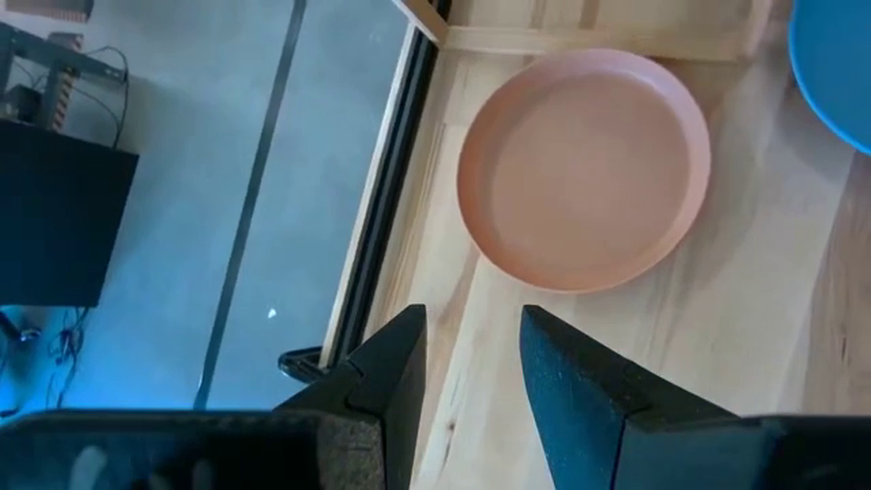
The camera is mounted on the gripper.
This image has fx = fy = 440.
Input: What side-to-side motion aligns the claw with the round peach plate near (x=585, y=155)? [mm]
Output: 104 mm to the right.
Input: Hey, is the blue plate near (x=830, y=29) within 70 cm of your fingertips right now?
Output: Yes.
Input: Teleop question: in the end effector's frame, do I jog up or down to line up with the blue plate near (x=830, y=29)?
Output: Up.
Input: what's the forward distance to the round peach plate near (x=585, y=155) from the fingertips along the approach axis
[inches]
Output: 10.0 in.
